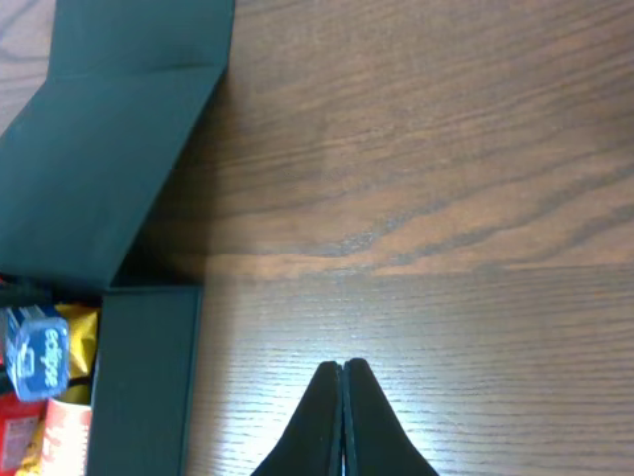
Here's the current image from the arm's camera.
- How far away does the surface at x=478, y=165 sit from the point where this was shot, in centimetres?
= 24.0
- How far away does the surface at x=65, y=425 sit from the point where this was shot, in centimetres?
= 26.2
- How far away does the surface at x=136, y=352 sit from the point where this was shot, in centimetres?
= 25.9
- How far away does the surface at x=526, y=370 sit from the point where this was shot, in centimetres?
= 22.3
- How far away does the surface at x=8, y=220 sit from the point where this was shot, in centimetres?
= 28.2
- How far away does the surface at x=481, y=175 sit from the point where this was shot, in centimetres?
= 23.9
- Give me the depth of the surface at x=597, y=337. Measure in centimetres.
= 21.0
